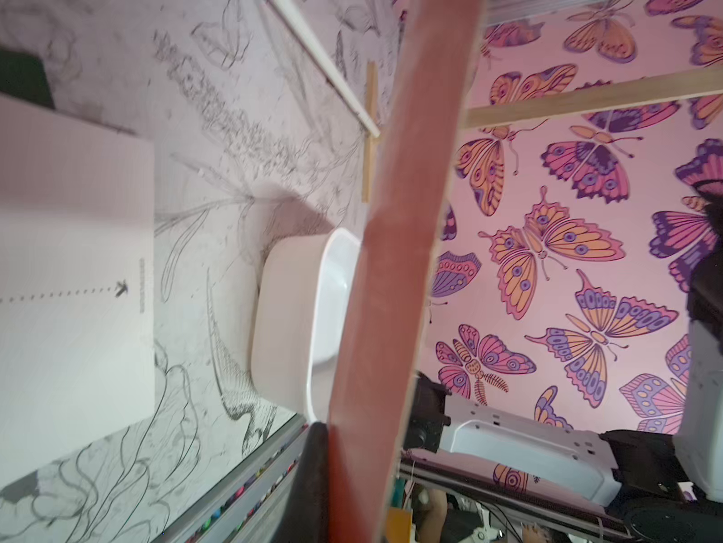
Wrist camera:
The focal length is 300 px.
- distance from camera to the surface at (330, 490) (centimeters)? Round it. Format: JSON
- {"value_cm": 7}
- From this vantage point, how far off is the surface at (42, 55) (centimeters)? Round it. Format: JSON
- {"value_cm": 11}
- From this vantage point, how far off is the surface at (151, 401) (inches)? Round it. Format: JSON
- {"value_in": 7}
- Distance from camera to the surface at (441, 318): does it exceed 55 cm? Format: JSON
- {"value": true}
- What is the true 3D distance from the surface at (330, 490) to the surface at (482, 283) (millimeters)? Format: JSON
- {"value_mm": 729}
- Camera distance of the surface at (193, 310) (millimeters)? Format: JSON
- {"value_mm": 197}
